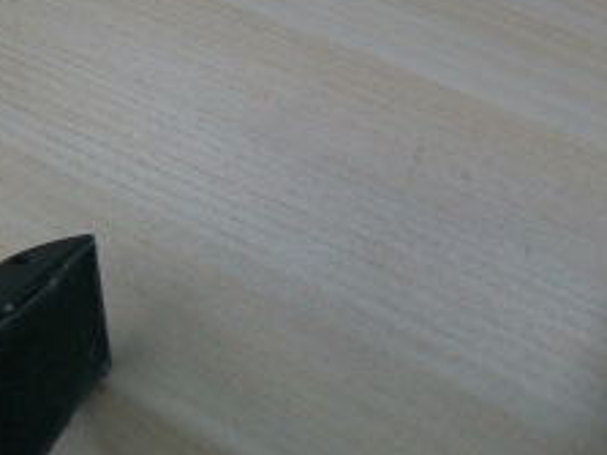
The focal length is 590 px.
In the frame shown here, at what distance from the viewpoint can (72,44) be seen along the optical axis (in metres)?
0.132

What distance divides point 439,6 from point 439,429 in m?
0.092

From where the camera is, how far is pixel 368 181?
11.3 centimetres

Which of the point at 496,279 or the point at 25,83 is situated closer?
the point at 496,279

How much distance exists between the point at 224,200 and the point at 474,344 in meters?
0.052

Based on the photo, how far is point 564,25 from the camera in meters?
0.129

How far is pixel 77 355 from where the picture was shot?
79mm

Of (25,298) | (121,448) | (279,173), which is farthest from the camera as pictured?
(279,173)

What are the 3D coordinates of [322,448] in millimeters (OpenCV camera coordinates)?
(3, 34, 92)

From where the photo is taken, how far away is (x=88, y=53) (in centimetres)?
13.1

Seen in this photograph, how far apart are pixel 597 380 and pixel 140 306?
0.078 metres

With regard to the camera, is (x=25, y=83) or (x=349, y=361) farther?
(x=25, y=83)

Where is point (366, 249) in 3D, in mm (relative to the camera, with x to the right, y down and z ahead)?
(12, 4, 107)

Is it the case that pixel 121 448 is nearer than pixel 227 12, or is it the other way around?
pixel 121 448

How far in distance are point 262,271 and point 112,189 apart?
34 millimetres

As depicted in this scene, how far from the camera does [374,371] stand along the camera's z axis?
3.83 inches

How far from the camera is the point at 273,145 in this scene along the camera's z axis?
118 mm

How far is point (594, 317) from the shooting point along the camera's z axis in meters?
0.099

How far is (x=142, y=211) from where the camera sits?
0.369 feet

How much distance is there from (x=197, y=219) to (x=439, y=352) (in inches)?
1.96

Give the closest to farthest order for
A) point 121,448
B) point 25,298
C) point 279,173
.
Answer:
point 25,298 → point 121,448 → point 279,173

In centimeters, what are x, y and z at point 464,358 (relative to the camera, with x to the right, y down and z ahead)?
(2.7, 2.2, 9.8)

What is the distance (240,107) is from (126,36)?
33 millimetres
